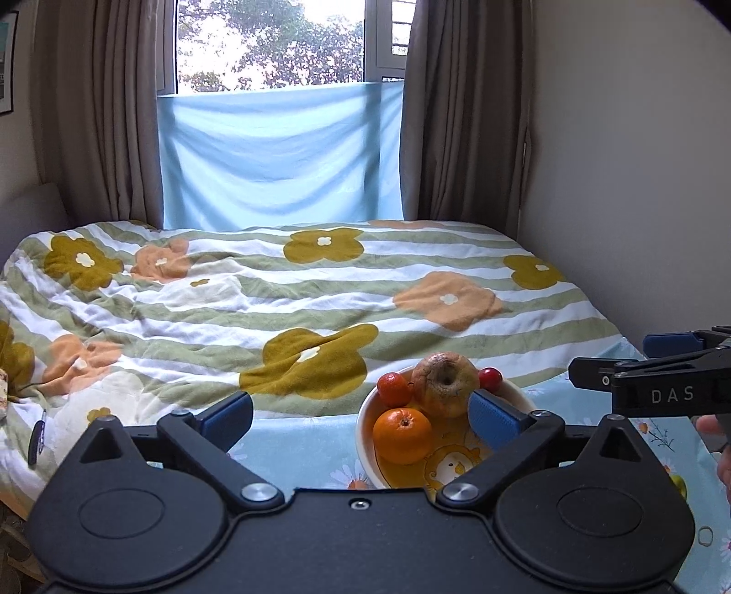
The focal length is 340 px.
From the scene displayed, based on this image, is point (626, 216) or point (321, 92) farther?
point (321, 92)

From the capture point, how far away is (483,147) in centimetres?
127.3

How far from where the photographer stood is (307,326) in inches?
31.18

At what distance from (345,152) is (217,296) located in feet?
2.970

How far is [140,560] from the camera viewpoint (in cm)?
3.6

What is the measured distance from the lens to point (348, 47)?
1.137 meters

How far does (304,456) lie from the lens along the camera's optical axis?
1.049 ft

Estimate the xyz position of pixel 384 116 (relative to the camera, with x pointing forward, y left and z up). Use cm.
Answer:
(131.3, -10.9, 88.2)

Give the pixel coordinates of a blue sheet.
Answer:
(279,156)

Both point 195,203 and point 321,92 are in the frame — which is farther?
point 195,203

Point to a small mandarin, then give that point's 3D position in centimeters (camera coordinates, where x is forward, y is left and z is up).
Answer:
(394, 389), at (32.8, -3.4, -7.2)

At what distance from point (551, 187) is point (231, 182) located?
4.463ft

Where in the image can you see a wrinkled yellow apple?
(441, 386)

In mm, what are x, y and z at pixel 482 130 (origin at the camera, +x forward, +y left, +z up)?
(1229, -520, 791)

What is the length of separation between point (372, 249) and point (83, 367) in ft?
2.989

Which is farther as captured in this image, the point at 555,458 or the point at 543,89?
the point at 543,89

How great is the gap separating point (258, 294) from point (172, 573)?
894 mm

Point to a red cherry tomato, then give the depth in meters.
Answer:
(490,378), 0.346 meters

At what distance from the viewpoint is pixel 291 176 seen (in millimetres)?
1400

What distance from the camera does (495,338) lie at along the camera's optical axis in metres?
0.748

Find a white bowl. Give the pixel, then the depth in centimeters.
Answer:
(366, 423), 31.9 centimeters

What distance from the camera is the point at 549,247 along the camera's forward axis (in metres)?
1.214

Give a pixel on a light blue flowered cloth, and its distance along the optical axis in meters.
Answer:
(297, 450), 0.326 meters
